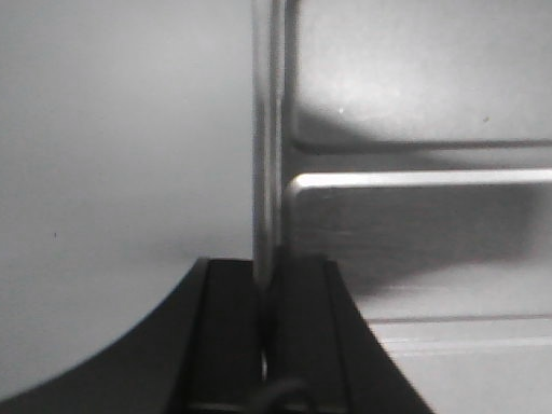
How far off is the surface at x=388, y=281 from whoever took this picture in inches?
Roughly 5.8 inches.

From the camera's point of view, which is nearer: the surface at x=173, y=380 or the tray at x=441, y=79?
The surface at x=173, y=380.

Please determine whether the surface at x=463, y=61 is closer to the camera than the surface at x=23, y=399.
No.

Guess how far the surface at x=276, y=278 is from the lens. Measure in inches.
Roughly 4.5 inches.

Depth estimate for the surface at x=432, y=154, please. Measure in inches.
Roughly 5.4 inches.

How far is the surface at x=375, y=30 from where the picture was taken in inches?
Roughly 5.0 inches.

